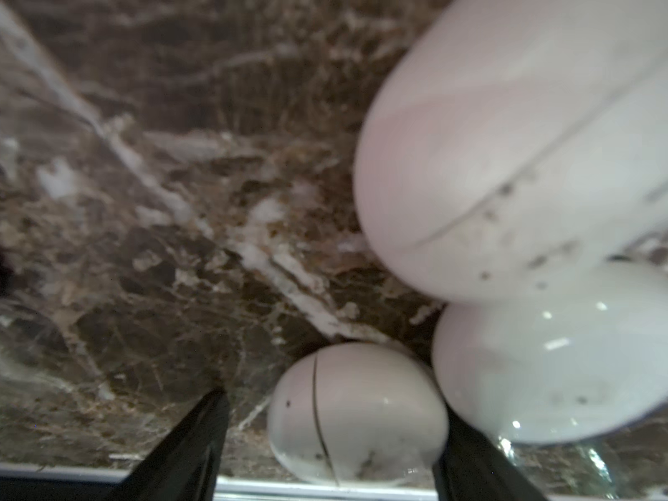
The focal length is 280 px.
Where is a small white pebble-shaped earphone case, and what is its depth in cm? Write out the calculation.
Position in the image: (356, 412)
Endpoints: (268, 411), (447, 417)
Size in pixels = √((447 - 268)² + (417 - 411)²) = 179 px
True size ≈ 4.5 cm
Depth = focal length × true size / size in pixels = 280 × 4.5 / 179 = 7.0 cm
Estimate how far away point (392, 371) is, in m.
0.067
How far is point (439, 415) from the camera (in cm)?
6.9
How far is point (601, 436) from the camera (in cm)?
10.3
